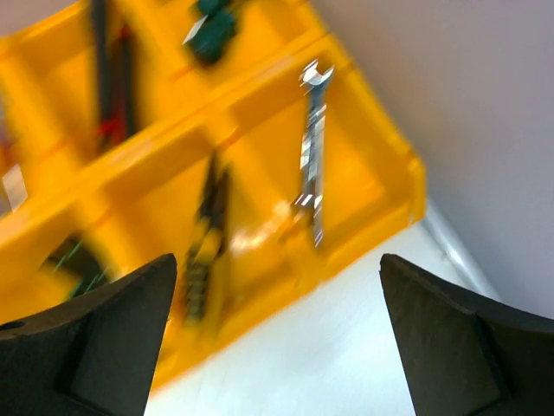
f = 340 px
How far away from the fingertips is the silver wrench at 310,198? In inches, please. A rough figure will do. 7 in
How far away from the fingertips is the yellow tray at 130,198? In inches, please. A rough figure will do. 9 in
